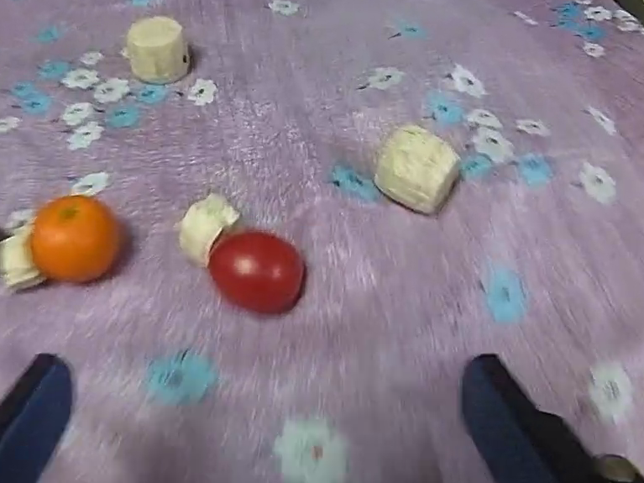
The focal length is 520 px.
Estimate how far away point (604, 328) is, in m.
0.16
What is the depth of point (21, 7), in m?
0.39
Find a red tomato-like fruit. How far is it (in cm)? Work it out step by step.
Position in the image: (254, 271)
Edges: (210, 251), (302, 291)
Span in pixels = √((302 − 210)² + (291 − 251)²) = 100 px
Physical span ≈ 3.4 cm
Distance = focal length × physical span / span in pixels = 520 × 3.4 / 100 = 17.7 cm
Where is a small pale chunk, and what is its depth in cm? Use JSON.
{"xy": [18, 260], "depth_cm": 17.7}
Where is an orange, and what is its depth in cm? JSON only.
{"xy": [76, 237], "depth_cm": 17.7}
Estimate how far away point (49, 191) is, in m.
0.23
